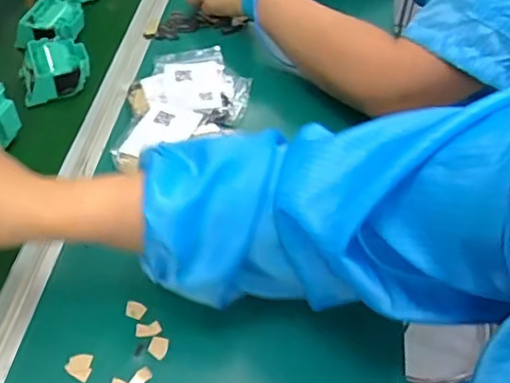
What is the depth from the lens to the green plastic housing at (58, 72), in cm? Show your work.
Opposite edges: (19, 72), (90, 72)
Real span across the line of sight ≈ 8.4 cm
Apparent span = 90 - 19 = 71 px
Focal length ≈ 580 px
Depth = focal length * real span / apparent span = 580 * 8.4 / 71 = 68.6 cm
